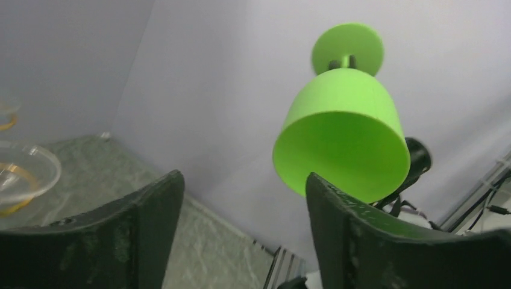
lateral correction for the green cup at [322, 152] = Right: 5.5cm.
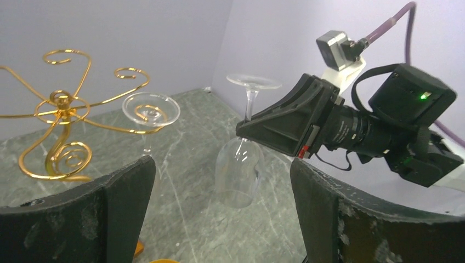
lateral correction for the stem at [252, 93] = Right: 3.0cm.
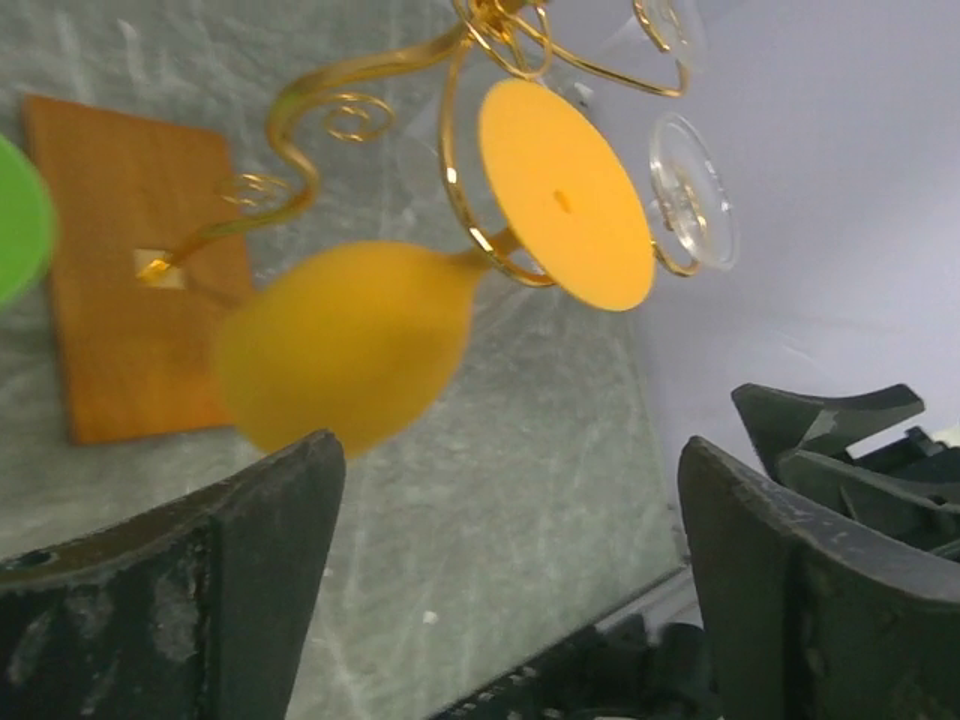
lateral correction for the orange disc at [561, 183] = Right: 1.3cm.
